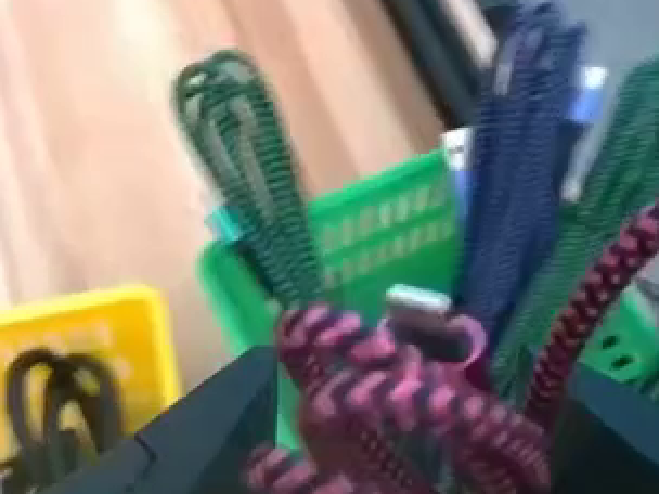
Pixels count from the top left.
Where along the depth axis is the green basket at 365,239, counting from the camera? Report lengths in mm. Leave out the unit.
234
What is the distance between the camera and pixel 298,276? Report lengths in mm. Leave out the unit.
197
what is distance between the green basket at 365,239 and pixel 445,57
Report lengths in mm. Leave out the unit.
102
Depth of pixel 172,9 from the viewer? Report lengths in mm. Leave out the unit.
311
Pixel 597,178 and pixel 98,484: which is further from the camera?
pixel 597,178
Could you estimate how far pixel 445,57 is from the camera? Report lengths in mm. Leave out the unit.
291
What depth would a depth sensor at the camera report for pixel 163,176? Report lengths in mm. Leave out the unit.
278
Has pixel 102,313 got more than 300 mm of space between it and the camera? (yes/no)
No.
